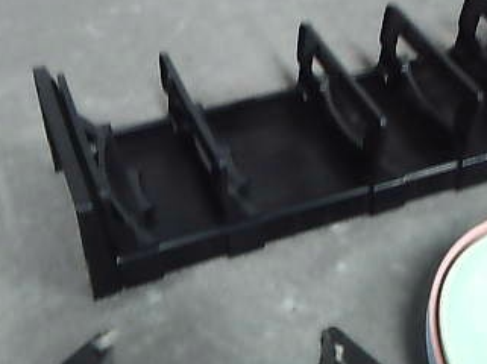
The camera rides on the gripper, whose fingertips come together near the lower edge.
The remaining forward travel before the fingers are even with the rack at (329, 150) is 13.2 in.
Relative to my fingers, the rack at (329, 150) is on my right.
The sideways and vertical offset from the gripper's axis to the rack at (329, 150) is 2.9 in to the right and 2.7 in down.
